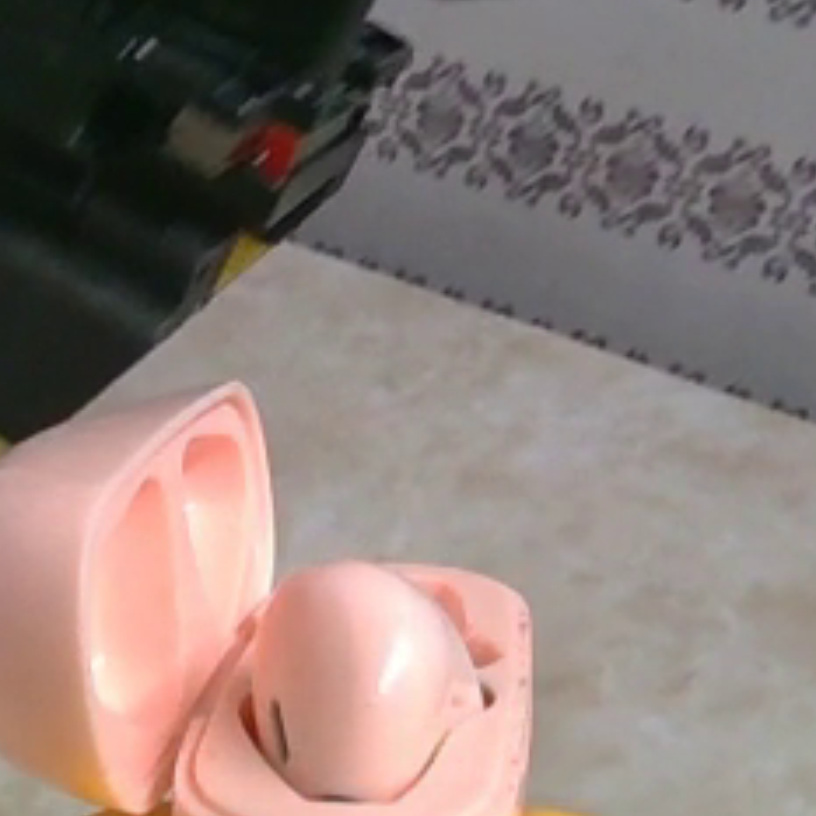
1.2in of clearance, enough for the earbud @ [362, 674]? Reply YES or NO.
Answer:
YES
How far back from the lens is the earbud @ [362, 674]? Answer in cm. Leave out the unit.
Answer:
7.7
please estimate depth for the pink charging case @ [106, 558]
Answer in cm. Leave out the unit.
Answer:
8.1
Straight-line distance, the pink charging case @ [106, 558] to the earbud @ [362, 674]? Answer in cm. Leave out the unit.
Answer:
1.7
